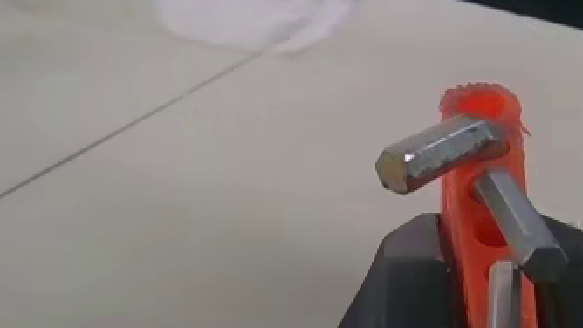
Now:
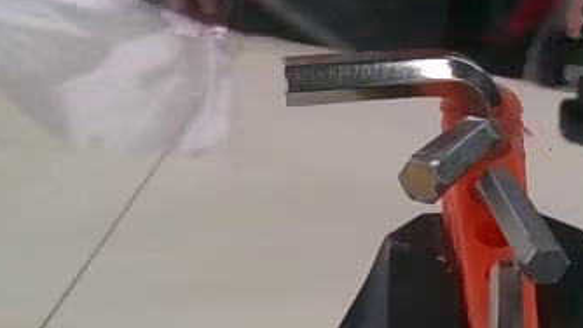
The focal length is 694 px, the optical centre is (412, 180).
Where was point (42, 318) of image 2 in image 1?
[83, 149]
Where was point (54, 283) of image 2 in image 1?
[108, 127]
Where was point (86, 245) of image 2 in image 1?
[152, 106]
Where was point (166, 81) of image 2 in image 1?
[288, 2]
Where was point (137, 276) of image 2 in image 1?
[187, 136]
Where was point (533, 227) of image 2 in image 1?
on the gripper
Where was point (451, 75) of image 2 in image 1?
moved
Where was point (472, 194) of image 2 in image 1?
on the gripper
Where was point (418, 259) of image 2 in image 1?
on the gripper
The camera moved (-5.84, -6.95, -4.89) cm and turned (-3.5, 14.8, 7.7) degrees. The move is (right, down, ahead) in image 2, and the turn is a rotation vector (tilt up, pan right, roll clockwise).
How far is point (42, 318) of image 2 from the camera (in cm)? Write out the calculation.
Match in image 1: (83, 149)
Lens distortion: small
With the camera's turn undone = (83, 149) rotated by (3.5, -14.8, -7.7) degrees = (-179, 163)
Shift in x = -179 - 42 = -221 px
Pixels from centre = -179 - 412 = -591 px
Depth = (focal length * move right - pixels from centre * move ahead) / shift = (694 * (-5.84) - (-591) * (-4.89)) / (-221) = (-4052.96 - 2889.99) / (-221) = -6942.95 / (-221) = 31.4 cm
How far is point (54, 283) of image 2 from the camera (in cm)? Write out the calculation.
Match in image 1: (108, 127)
Lens distortion: small
With the camera's turn undone = (108, 127) rotated by (3.5, -14.8, -7.7) degrees = (-150, 133)
Shift in x = -150 - 54 = -204 px
Pixels from centre = -150 - 412 = -562 px
Depth = (focal length * move right - pixels from centre * move ahead) / shift = (694 * (-5.84) - (-562) * (-4.89)) / (-204) = (-4052.96 - 2748.18) / (-204) = -6801.14 / (-204) = 33.3 cm
